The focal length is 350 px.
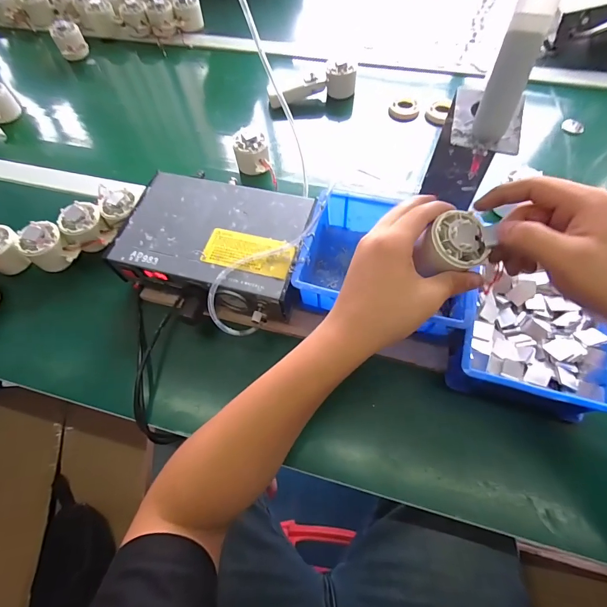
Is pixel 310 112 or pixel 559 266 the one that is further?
pixel 310 112

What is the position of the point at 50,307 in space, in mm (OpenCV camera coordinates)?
(-372, 6, 508)

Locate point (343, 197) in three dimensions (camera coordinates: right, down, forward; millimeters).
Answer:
(50, -133, 441)

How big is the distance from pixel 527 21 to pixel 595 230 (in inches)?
5.95

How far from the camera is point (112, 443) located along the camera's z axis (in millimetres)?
771

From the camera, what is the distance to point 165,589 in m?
0.256

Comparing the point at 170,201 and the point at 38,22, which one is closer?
the point at 170,201

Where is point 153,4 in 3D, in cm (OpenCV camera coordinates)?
(-29.7, -58.8, 69.0)

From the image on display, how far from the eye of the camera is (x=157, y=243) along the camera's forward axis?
0.424 m

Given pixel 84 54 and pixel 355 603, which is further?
pixel 84 54

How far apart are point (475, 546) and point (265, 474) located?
0.321m

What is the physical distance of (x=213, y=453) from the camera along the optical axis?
32.7 centimetres

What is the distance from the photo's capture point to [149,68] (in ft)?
2.703

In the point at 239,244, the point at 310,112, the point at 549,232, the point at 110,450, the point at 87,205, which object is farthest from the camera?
the point at 110,450

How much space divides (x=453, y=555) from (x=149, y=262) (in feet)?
1.741

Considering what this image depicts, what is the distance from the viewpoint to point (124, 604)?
25.2 centimetres

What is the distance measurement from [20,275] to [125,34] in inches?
22.66

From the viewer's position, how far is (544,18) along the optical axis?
228mm

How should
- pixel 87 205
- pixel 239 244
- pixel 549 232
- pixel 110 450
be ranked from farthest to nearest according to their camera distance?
1. pixel 110 450
2. pixel 87 205
3. pixel 239 244
4. pixel 549 232

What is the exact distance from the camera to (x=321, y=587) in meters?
0.461

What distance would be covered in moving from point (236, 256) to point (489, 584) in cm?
51.2

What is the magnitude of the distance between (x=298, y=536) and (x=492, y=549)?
0.553m

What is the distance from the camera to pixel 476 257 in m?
0.319
